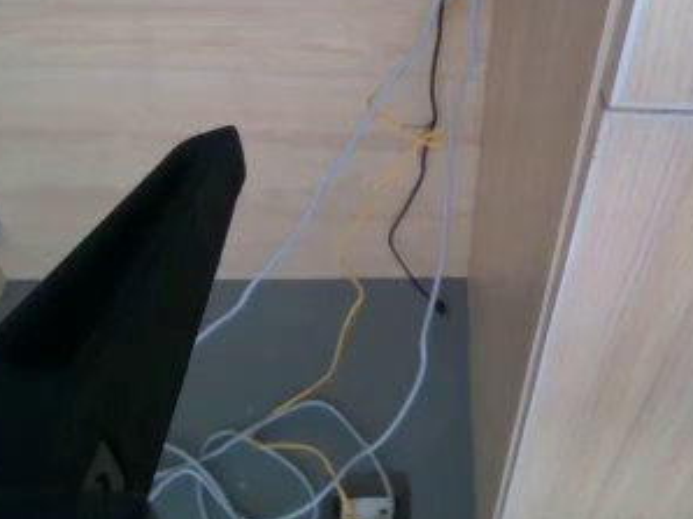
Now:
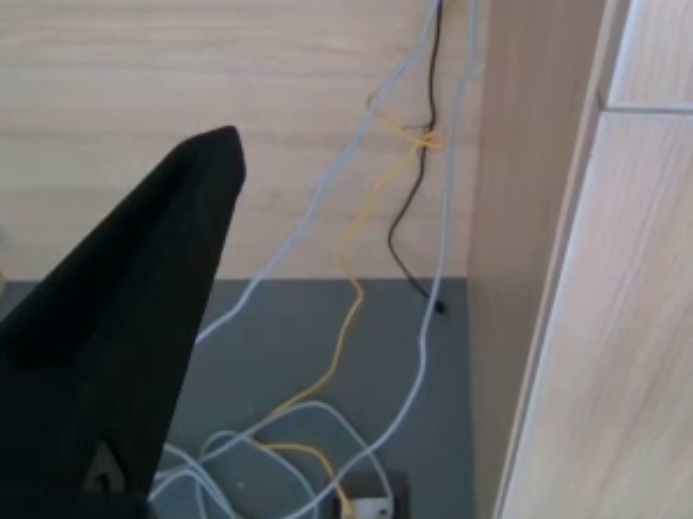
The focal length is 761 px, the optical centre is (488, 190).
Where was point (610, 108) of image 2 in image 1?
[613, 108]
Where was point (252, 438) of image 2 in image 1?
[252, 438]
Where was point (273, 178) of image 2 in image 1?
[273, 178]
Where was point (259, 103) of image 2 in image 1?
[259, 103]
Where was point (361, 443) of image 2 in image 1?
[362, 442]
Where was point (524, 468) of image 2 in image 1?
[525, 469]
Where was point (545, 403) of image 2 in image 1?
[546, 404]
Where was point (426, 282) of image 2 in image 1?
[427, 282]
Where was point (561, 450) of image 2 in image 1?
[562, 450]
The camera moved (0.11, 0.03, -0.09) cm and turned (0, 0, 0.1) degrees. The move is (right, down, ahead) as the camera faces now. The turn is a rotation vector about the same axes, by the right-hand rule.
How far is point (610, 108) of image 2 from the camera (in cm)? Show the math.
Same point in image 1: (613, 108)
Lens distortion: small
With the camera's turn undone = (613, 108) rotated by (0, 0, -0.1) degrees = (613, 108)
Shift in x = 613 - 610 = 3 px, too small to triangulate
Depth ~ 37.6 cm
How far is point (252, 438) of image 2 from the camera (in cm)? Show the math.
Same point in image 1: (252, 438)
Lens distortion: small
With the camera's turn undone = (252, 438) rotated by (0, 0, -0.1) degrees = (252, 438)
Shift in x = 252 - 252 = 0 px, too small to triangulate
Depth ~ 108.3 cm
